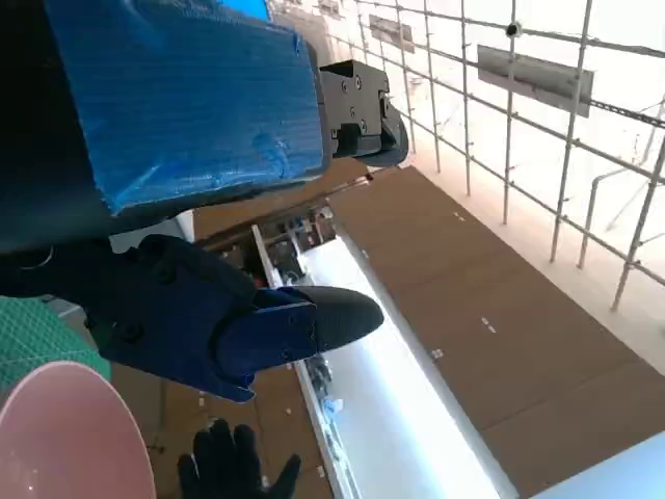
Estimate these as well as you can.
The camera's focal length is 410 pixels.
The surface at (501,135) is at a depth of 3.22 m.
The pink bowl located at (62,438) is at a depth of 0.39 m.
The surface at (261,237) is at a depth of 3.95 m.
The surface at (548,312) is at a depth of 2.26 m.
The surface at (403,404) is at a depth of 2.35 m.
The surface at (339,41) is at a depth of 4.63 m.
